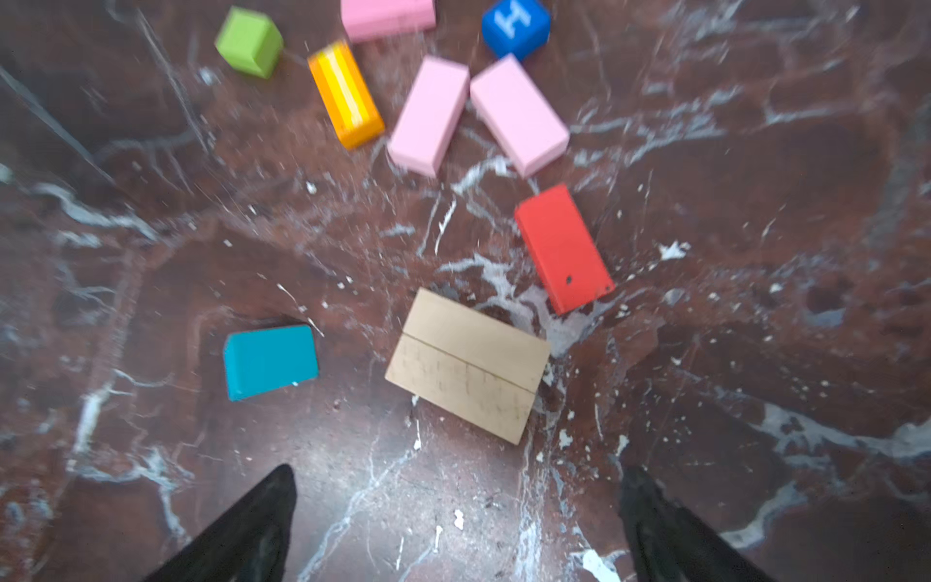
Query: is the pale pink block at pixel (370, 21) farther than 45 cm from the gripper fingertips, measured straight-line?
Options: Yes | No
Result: No
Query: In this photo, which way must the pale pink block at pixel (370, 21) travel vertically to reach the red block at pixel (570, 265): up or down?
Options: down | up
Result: down
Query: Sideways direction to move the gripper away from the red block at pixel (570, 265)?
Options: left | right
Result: left
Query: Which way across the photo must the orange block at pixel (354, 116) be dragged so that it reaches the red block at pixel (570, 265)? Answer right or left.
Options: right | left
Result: right
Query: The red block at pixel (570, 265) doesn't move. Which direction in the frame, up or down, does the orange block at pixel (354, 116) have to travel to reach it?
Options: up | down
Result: down
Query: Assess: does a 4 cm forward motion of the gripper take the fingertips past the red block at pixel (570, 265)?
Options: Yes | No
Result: No
